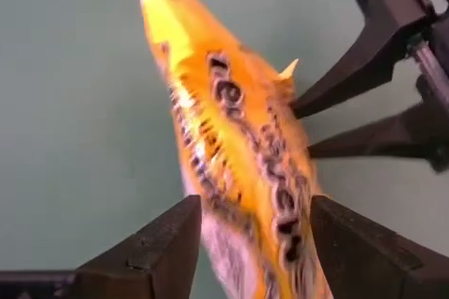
The gripper should point straight at the packet at pixel (240, 162). How far must it move in each in-plane direction?
Needs 1 cm to the left and 2 cm up to point at the packet at pixel (240, 162).
Depth estimate for the packet at pixel (240, 162), please.
Looks like 10 cm.
